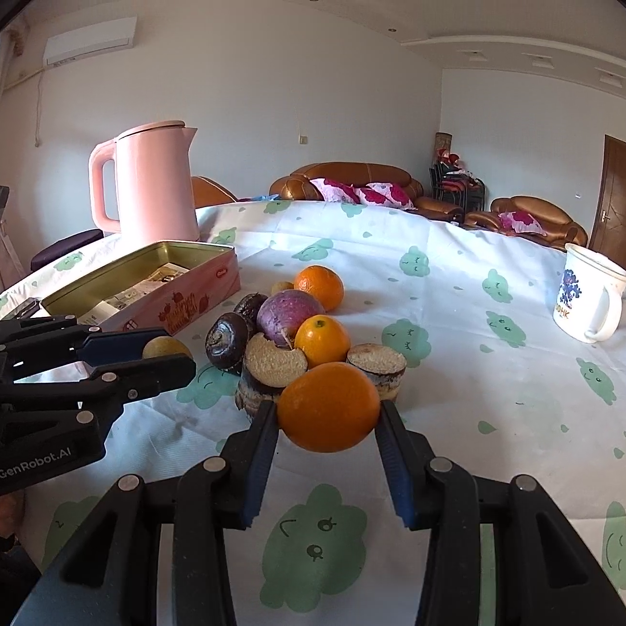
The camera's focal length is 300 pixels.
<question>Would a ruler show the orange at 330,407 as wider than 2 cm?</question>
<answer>Yes.</answer>
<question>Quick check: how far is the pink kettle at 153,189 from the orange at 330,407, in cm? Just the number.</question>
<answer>43.5</answer>
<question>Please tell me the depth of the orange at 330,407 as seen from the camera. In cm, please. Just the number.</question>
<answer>10.0</answer>
